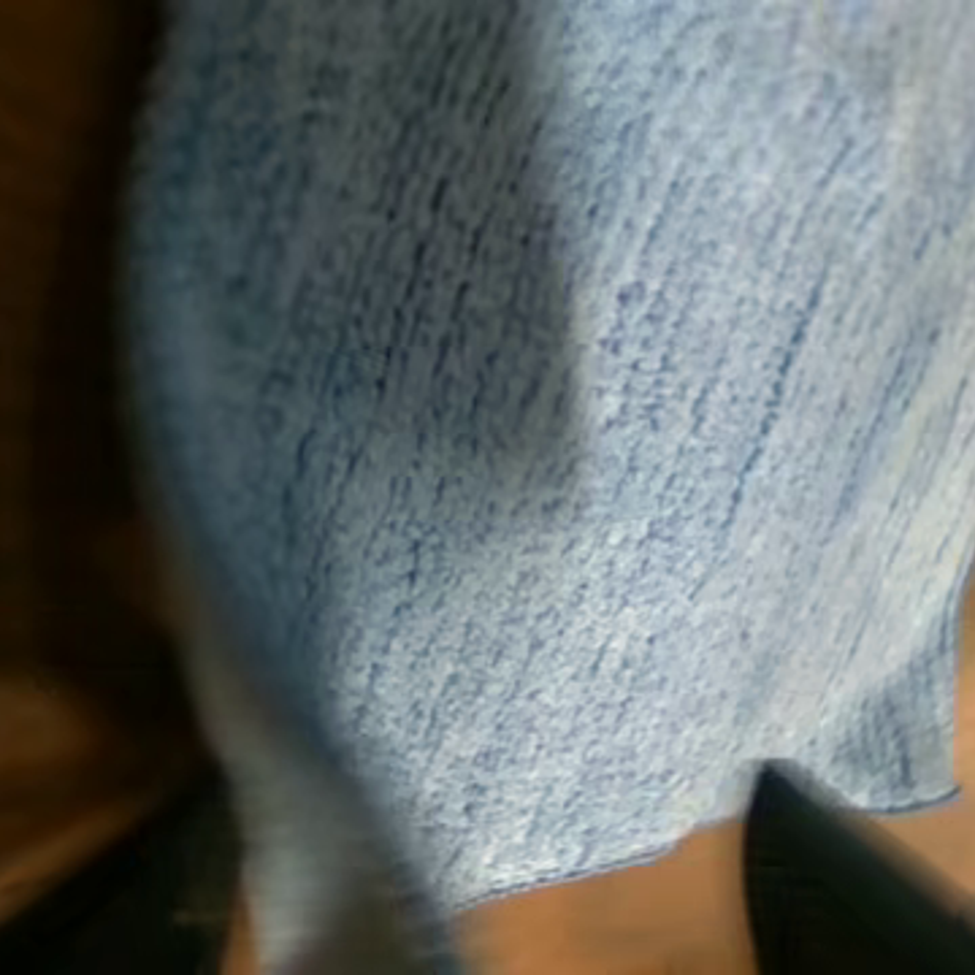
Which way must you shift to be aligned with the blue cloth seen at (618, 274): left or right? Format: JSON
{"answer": "right"}
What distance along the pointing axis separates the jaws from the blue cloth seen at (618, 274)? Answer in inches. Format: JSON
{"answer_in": 2.1}
